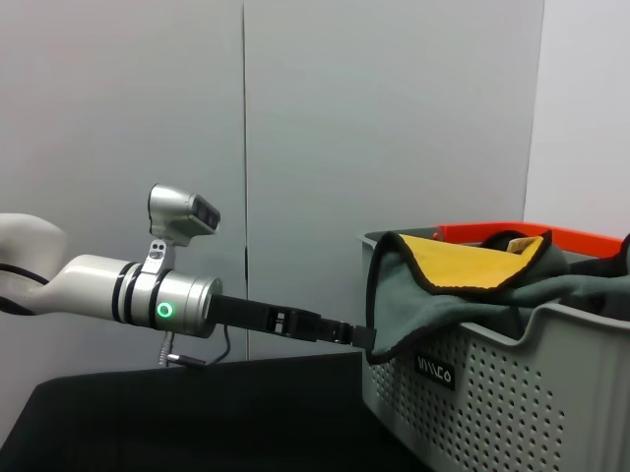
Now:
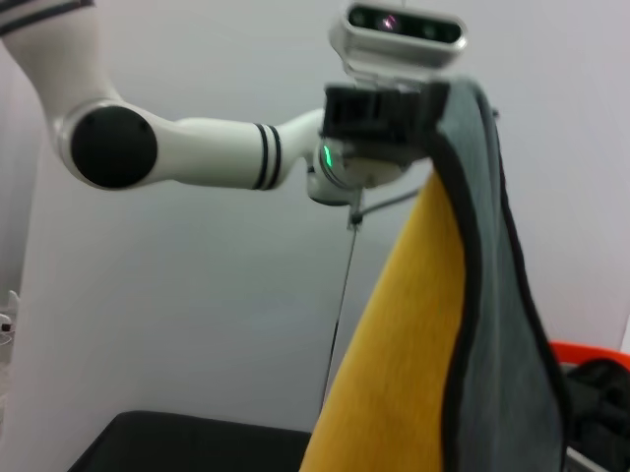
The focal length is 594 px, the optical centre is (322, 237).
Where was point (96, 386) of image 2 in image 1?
[7, 364]
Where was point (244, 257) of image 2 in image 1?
[134, 201]
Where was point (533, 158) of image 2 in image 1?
[410, 47]
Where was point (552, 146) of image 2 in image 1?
[427, 30]
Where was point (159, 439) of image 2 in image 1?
[83, 401]
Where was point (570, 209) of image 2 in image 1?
[454, 93]
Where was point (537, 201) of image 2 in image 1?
[422, 90]
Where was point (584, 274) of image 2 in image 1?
[476, 156]
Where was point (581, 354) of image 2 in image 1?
[482, 232]
